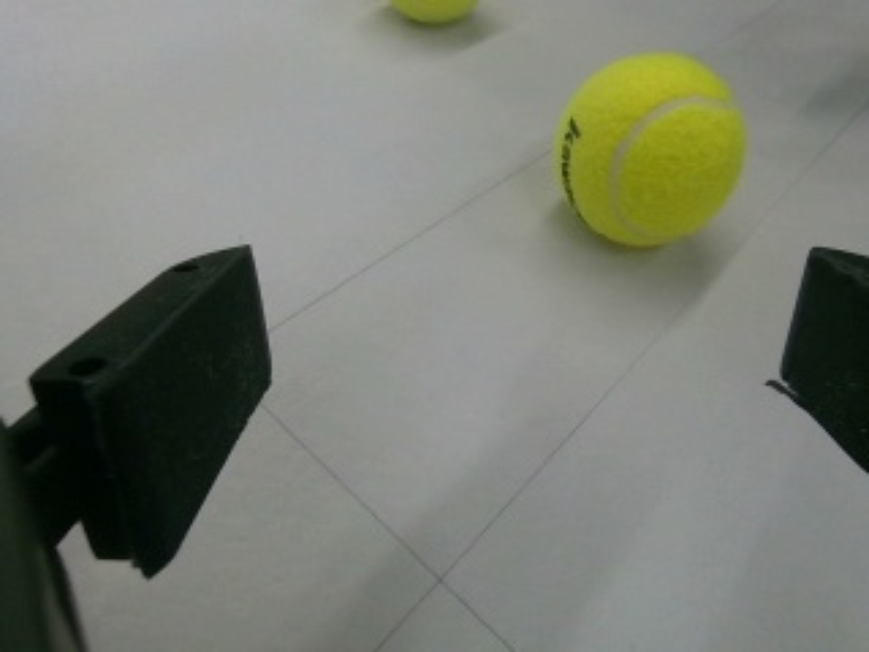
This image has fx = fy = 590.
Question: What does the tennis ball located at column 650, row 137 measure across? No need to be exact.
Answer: 6 centimetres.

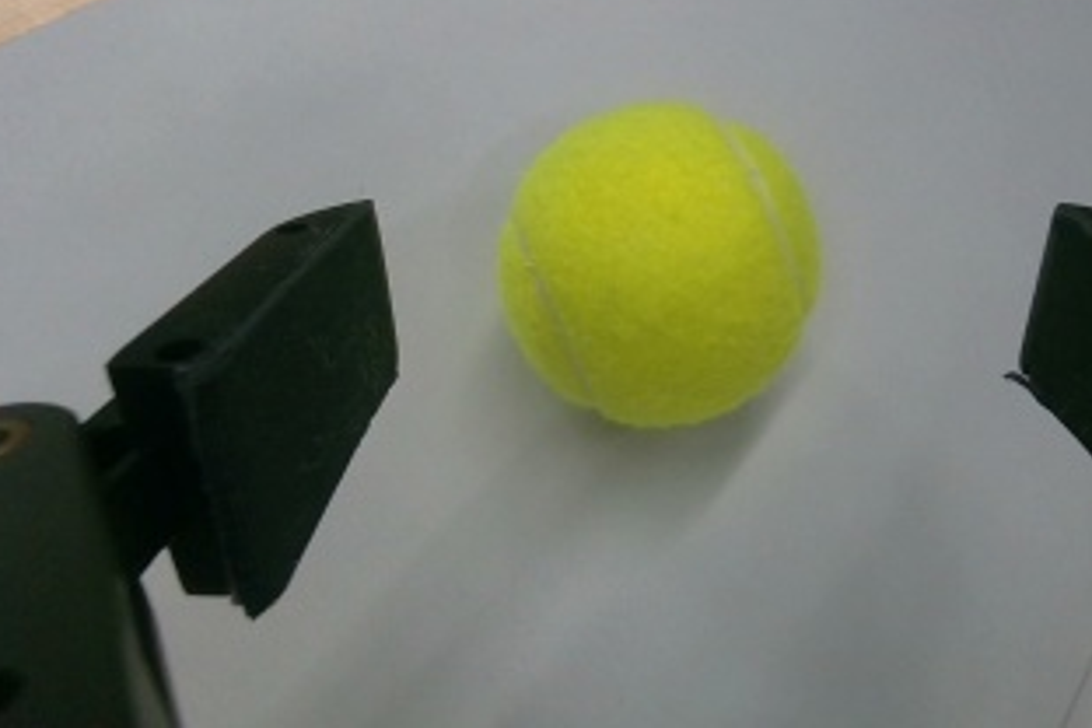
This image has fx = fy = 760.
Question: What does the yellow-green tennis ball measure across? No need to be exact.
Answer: 6 centimetres.

